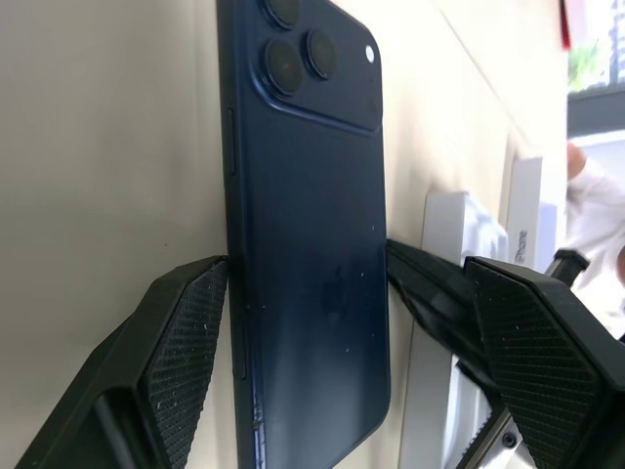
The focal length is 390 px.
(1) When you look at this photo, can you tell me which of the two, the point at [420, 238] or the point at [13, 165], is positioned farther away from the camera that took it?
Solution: The point at [420, 238].
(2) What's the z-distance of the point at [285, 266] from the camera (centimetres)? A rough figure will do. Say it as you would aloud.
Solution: Eleven centimetres.
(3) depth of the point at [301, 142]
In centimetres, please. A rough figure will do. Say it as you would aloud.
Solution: Twelve centimetres.
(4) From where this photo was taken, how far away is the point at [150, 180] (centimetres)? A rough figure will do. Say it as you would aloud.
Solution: Nine centimetres.
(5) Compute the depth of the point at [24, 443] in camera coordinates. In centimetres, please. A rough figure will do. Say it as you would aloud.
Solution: Seven centimetres.
